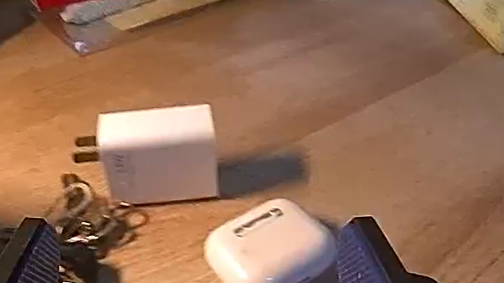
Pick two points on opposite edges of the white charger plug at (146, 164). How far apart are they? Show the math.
Physical size ~ 4.9 cm
Endpoints: (141, 110), (150, 204)
Apparent size = sqrt((150 - 141)**2 + (204 - 110)**2) = 94 px
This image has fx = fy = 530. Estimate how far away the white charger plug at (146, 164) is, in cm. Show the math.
Distance from the camera = focal length * physical size / apparent size = 530 * 4.9 / 94 = 27.6 cm
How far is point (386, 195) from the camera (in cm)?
26.1
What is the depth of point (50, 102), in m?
0.359
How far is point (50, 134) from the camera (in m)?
0.329
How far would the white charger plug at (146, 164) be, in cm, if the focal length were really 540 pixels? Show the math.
Distance from the camera = focal length * physical size / apparent size = 540 * 4.9 / 94 = 28.1 cm
